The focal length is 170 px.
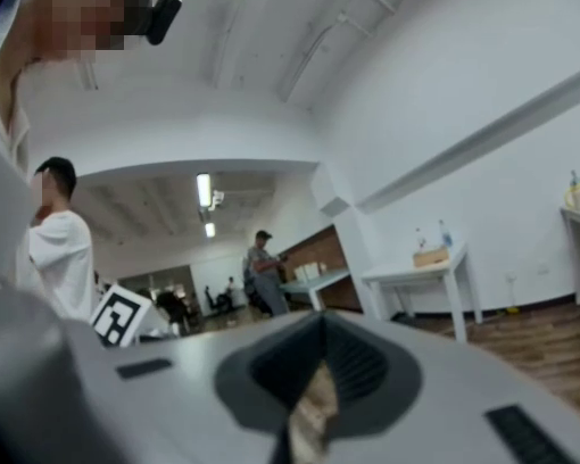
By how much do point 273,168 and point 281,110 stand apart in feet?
2.879

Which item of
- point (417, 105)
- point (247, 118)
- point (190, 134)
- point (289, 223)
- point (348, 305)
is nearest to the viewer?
point (417, 105)

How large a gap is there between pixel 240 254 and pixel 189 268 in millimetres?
2064

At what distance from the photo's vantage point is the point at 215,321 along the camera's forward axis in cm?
504.2

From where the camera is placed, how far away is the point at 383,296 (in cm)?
179.3

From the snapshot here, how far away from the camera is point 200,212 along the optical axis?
406.3cm

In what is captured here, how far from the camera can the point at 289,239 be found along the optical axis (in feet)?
12.070

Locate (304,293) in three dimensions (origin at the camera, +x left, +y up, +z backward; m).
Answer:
(-0.305, -1.442, -3.863)

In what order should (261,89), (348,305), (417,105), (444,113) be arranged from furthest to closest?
(348,305) > (261,89) > (417,105) > (444,113)

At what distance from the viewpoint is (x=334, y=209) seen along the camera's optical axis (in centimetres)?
205.3

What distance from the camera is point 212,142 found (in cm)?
150.7

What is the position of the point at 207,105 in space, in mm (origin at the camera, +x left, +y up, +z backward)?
(960, 1376, -1599)

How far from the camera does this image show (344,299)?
8.356ft

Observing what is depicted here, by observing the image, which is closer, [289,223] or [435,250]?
[435,250]

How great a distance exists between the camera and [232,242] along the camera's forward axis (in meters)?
6.996

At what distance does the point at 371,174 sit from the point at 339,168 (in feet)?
1.614

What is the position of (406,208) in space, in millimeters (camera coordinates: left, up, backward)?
(-1123, 229, -1420)

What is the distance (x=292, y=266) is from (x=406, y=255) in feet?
9.574

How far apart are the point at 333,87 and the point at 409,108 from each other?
1162 millimetres

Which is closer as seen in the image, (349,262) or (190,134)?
(190,134)

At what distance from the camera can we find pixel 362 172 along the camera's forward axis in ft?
5.441

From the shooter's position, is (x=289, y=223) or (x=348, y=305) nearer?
(x=348, y=305)

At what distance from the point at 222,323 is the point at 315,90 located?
5.792 m
